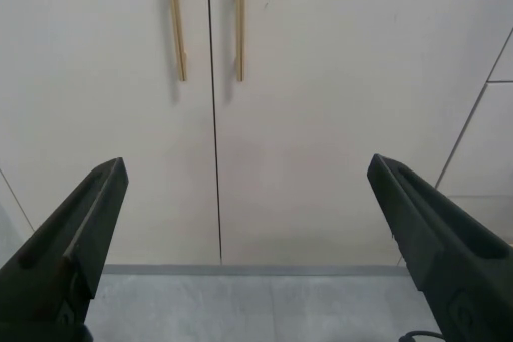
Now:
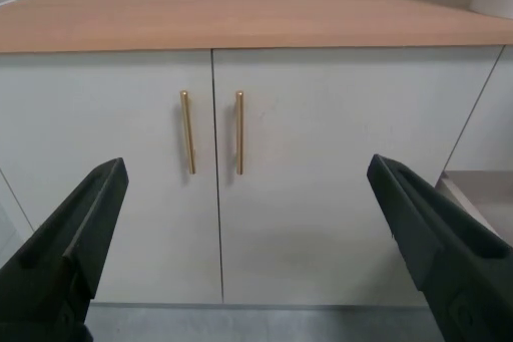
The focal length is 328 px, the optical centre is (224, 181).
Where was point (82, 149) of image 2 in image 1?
[51, 54]
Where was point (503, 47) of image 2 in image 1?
out of view
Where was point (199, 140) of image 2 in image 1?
[192, 39]
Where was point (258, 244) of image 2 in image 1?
[261, 185]
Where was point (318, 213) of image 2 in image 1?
[332, 142]
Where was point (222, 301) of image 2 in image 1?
[221, 262]
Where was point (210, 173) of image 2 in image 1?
[205, 85]
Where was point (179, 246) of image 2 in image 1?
[171, 188]
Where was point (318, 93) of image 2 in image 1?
out of view
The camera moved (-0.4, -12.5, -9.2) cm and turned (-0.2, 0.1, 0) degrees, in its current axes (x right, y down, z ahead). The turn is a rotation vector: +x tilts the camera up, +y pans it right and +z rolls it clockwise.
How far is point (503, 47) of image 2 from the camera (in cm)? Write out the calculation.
In image 1: out of view, so can't triangulate
Depth by eye ≈ 42.1 cm
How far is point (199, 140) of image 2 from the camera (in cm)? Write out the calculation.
In image 1: (192, 39)
Lens distortion: small
Corrected for the turn = (192, 39) rotated by (0.2, -0.1, 0) degrees = (191, 38)
Parallax in y = 38 - 140 = -102 px
Pixels from centre = 38 - 181 = -143 px
Depth = (focal length · move down - pixels from centre · move ahead) / parallax = (328 · (-12.5) - (-143) · (-9.2)) / (-102) = (-4100 - 1315.6) / (-102) = -5415.6 / (-102) = 53.1 cm
